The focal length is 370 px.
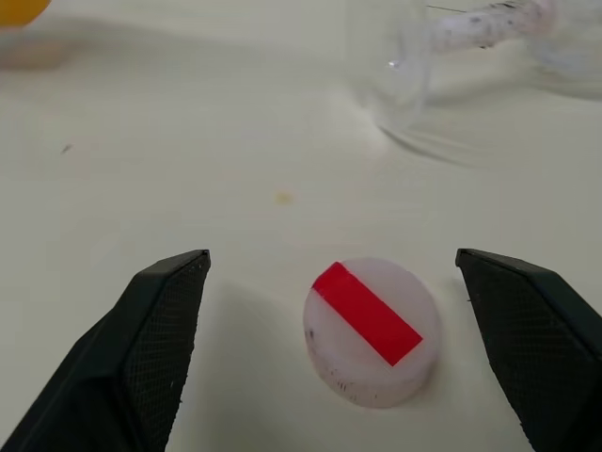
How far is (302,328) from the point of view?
0.362 ft

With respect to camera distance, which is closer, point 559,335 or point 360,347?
point 559,335

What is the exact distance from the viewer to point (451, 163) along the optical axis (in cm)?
16.6

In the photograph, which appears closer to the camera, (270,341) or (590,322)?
(590,322)

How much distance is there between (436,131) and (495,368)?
12.6cm

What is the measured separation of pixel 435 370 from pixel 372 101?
0.140 meters

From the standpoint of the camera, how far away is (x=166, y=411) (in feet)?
0.230

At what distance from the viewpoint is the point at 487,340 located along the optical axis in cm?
8.4

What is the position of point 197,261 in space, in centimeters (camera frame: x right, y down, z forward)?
(-2.4, 0.9, 9.2)

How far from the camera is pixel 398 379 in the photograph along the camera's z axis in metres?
0.089

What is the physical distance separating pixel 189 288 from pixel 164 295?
0.015m

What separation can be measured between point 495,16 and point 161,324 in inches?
7.86

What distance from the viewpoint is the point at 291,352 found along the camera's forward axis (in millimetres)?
106

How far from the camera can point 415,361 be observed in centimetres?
9.1

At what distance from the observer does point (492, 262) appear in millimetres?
86

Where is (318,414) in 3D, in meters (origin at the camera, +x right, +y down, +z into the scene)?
(0.006, 0.050, 0.097)

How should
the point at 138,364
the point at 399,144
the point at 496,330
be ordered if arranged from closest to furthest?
the point at 138,364 → the point at 496,330 → the point at 399,144

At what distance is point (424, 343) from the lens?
0.308ft

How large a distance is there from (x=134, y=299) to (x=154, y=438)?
0.025 meters

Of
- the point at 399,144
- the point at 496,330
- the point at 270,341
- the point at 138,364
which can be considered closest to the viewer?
the point at 138,364

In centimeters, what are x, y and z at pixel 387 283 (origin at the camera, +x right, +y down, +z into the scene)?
(2.6, 1.6, 10.3)

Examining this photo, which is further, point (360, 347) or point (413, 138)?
point (413, 138)

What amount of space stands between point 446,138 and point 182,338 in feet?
0.492
